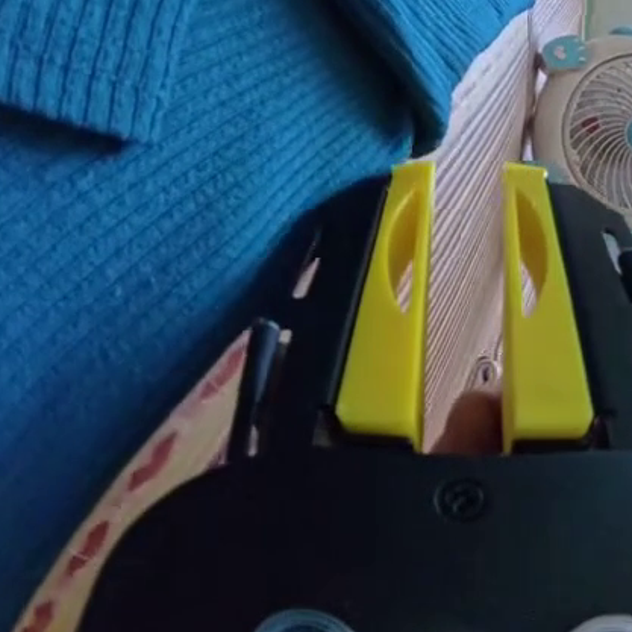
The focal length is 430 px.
- In the actual world, the spot at (114, 215) is how far from the spot at (167, 411) in cm? Just the number.
= 8.5
- In the actual world, the spot at (175, 322) is how far from the spot at (94, 253) in cm? Just the number.
= 4.5
- In the actual world, the spot at (246, 12) is how far from the spot at (144, 179) in cm? Just the number.
= 7.9
- How far away does the spot at (144, 179) sit from the point where this was shot in cm? Just the number.
= 15.1
- What's the range from the camera to the spot at (167, 411) in cm? Just the number.
= 19.1
- Does the gap between the lens and the spot at (246, 12) exceed 31 cm?
= no
